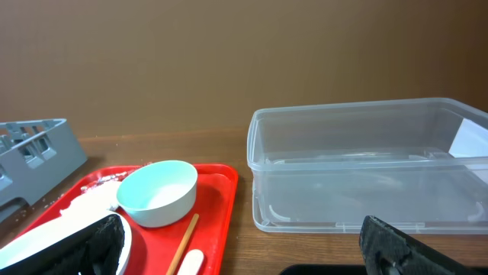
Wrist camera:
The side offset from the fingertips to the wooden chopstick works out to 8 centimetres to the left.
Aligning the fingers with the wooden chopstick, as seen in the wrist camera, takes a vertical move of 18 centimetres down.
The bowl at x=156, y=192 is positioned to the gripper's left.
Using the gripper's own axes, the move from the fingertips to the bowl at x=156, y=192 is 14 centimetres to the left, 18 centimetres down and 25 centimetres forward.
